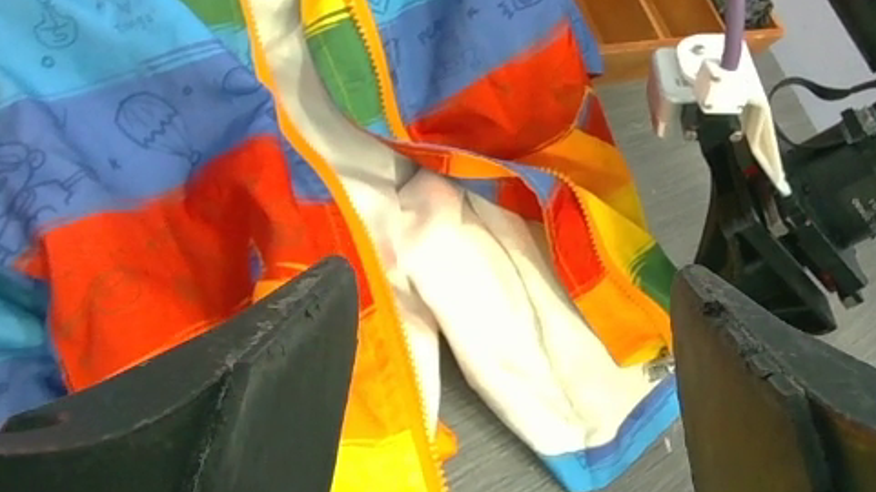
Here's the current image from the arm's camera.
Relative to the jaws, the side-to-side position of the orange zipper at (x=381, y=294) is 6 centimeters to the left.
The forward offset of the orange zipper at (x=381, y=294) from the gripper's fingertips along the gripper's pointing direction is 10 centimeters.
